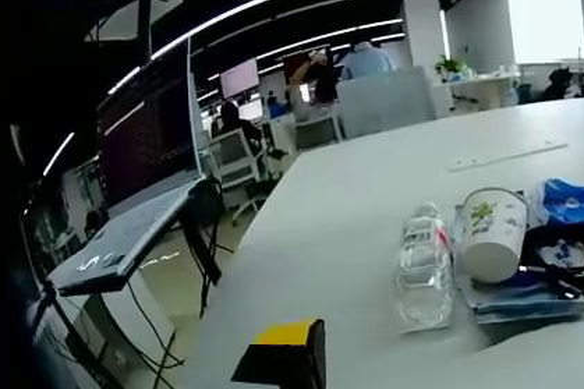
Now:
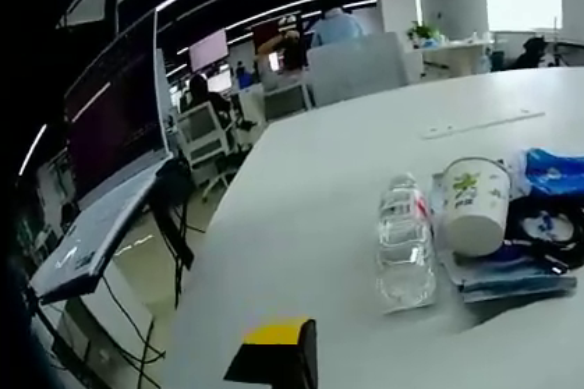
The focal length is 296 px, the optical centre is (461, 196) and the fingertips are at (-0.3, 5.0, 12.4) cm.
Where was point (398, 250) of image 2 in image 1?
[418, 274]
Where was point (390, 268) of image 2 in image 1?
[409, 291]
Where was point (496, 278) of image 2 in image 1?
[510, 302]
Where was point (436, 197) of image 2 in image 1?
[457, 226]
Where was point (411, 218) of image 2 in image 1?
[431, 244]
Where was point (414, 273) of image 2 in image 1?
[432, 296]
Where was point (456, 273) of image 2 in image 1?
[472, 298]
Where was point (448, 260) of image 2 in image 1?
[465, 285]
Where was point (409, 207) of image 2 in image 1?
[429, 234]
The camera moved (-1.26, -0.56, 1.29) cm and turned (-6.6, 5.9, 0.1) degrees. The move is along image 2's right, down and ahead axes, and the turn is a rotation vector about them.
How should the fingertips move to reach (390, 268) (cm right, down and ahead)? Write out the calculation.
In image 1: (409, 291)
Lens distortion: too large to triangulate
Estimated depth: about 24.4 cm
Right of the camera: about -6.1 cm
Down from the camera: about 6.1 cm
From the fingertips = (right, down, depth) - fingertips = (-6.1, 6.1, 24.4) - (-0.3, 5.0, 12.4) = (-5.8, 1.1, 12.0) cm
If I closed now, would that point be between the fingertips? no
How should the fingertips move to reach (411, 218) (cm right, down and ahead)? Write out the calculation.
In image 1: (431, 244)
Lens distortion: small
Without the rotation = (431, 244) rotated by (6.6, -5.9, -0.1) degrees = (400, 210)
Shift in x = 400 - 411 = -11 px
Pixels from centre = 400 - 461 = -61 px
Depth = (focal length * move right - pixels from centre * move ahead) / shift = (296 * (-1.26) - (-61) * 1.29) / (-11) = (-372.96 - (-78.69)) / (-11) = -294.27 / (-11) = 26.8 cm
Right of the camera = (x - centre x) * depth / focal length = (411 - 461) * 26.8 / 296 = -4.5 cm
Down from the camera = (y - centre y) * depth / focal length = (218 - 196) * 26.8 / 296 = 2.0 cm
From the fingertips = (right, down, depth) - fingertips = (-4.5, 2.0, 26.8) - (-0.3, 5.0, 12.4) = (-4.2, -3.0, 14.4) cm
If I closed now, would that point be between the fingertips? no
